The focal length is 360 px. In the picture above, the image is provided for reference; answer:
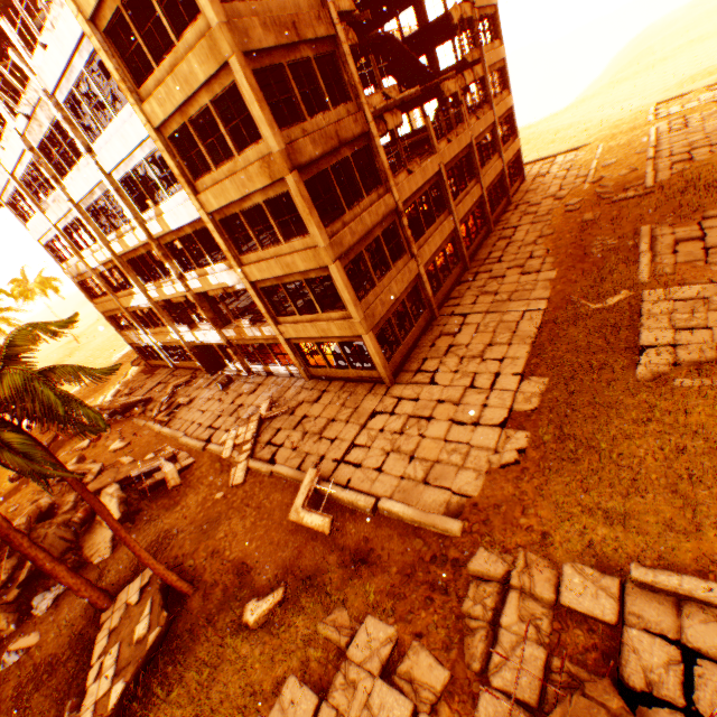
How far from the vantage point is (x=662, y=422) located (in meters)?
8.52

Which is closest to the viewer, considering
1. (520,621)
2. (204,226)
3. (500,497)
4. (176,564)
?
(520,621)

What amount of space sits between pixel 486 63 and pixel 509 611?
1141 inches

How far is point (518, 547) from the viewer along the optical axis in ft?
25.7

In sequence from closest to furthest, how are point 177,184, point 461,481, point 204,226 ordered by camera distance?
point 461,481 → point 204,226 → point 177,184

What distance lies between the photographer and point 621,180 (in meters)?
22.1

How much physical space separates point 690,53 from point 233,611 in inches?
3472

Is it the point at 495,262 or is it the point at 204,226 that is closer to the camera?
the point at 204,226

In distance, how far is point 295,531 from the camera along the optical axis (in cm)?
1134

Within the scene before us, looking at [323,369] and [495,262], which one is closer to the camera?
[323,369]

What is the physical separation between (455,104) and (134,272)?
21920mm

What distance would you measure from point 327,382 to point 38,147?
707 inches

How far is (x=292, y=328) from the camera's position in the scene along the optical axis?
52.6ft

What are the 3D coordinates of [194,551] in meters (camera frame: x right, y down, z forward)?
(-5.41, 6.37, 11.82)

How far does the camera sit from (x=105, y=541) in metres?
13.6

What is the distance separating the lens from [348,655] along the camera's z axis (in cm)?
724

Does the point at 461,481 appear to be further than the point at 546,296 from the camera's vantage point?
No

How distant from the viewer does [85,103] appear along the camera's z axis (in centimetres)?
1357

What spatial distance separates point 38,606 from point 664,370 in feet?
70.8

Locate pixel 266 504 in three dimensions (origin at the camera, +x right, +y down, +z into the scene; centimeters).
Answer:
(-327, 517, 1269)

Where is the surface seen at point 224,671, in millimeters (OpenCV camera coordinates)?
(-3025, 7076, 8102)

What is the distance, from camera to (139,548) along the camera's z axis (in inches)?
386

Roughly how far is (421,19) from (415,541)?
34.3 meters
